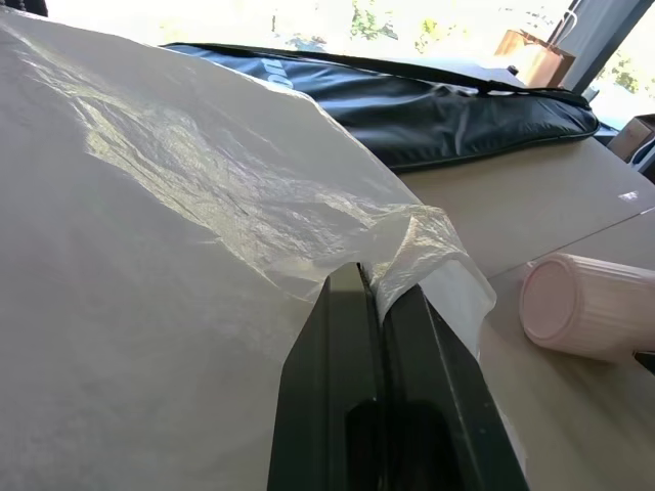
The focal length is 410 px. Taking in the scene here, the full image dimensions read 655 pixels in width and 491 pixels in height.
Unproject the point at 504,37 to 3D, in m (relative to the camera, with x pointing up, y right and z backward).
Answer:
(0.651, 0.543, -1.230)

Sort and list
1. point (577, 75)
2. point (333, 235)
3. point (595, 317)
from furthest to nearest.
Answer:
point (577, 75)
point (595, 317)
point (333, 235)

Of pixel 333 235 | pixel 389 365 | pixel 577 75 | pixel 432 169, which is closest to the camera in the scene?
pixel 389 365

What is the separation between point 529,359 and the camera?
1.072 feet

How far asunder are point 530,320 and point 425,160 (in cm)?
19.8

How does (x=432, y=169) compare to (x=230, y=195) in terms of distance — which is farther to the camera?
(x=432, y=169)

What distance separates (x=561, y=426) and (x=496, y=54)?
1.266 metres

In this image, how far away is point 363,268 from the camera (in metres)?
0.088

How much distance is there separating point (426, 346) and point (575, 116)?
2.204ft

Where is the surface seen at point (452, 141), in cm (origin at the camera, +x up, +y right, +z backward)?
(12.5, 14.6, -47.0)

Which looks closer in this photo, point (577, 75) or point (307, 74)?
point (307, 74)

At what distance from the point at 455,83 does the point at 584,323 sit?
39.6cm

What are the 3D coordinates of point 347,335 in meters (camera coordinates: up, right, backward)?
(-0.014, 0.003, -0.067)

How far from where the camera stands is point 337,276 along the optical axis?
0.081m

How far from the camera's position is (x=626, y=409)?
316 mm

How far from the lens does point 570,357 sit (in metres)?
0.337

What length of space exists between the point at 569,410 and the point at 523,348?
0.177ft

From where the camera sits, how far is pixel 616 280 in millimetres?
296

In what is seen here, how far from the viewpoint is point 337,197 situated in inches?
5.34

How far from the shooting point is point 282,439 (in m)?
0.057

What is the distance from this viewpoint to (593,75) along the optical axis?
1.171m

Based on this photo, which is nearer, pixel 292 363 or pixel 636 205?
pixel 292 363

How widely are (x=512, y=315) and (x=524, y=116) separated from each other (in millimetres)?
321
